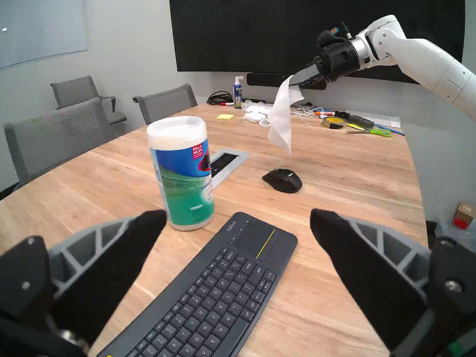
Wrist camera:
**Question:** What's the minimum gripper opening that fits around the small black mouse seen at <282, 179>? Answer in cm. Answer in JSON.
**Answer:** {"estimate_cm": 8.5}

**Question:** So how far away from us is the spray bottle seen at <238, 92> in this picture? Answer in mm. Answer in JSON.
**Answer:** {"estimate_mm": 1284}

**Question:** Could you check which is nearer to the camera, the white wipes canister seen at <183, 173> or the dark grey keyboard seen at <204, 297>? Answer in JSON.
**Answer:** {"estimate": "dark grey keyboard"}

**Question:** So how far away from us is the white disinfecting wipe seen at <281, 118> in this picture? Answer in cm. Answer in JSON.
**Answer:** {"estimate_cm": 49.0}

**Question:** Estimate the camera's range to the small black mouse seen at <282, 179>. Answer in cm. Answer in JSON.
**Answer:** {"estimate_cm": 53.6}

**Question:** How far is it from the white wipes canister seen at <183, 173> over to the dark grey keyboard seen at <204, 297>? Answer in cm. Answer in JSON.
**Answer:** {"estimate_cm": 19.6}

